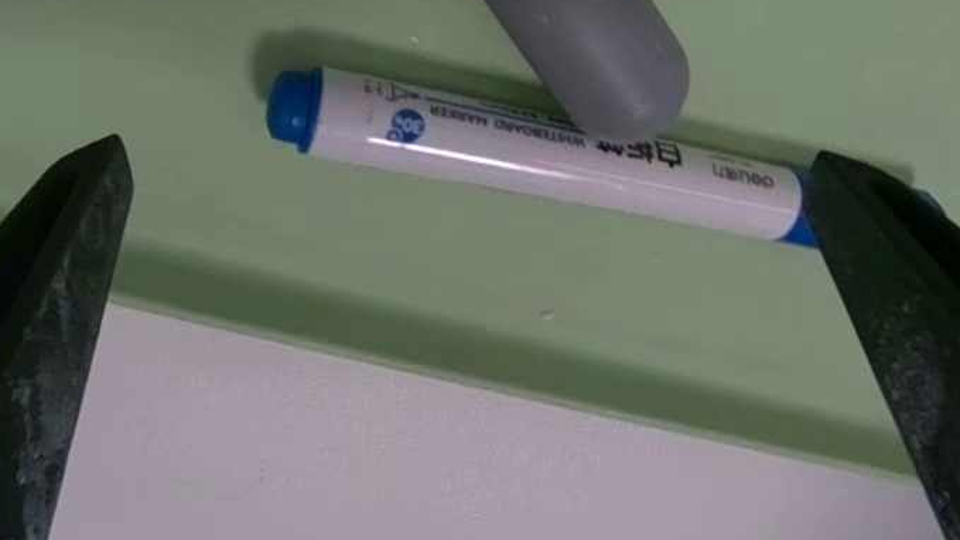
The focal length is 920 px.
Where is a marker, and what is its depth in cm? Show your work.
Pixel: (373, 122)
Edge pixels: (537, 195), (552, 116)
Apparent span = sqrt((552 - 537)**2 + (195 - 116)**2) = 80 px
True span ~ 1.5 cm
Distance = focal length * true span / apparent span = 920 * 1.5 / 80 = 17.2 cm
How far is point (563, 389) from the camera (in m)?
0.21
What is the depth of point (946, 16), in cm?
18.5
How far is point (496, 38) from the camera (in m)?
0.17
